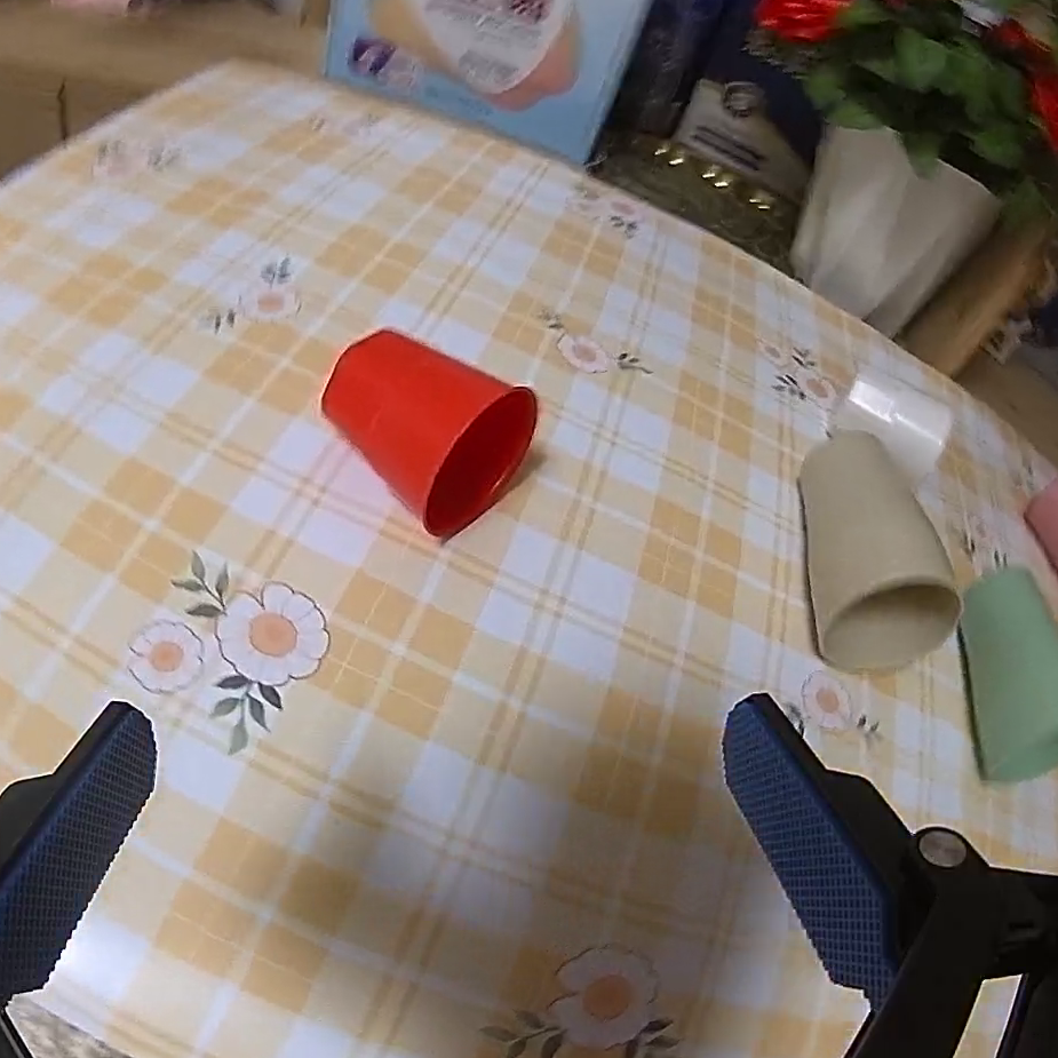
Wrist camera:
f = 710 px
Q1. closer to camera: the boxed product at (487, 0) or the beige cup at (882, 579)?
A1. The beige cup.

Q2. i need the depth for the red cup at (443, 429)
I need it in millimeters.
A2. Approximately 237mm.

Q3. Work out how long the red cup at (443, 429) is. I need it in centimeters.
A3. Approximately 8.4cm.

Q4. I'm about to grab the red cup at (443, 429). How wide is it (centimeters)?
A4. Approximately 5.4cm.

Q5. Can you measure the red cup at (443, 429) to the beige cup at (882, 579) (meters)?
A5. Approximately 0.187m.

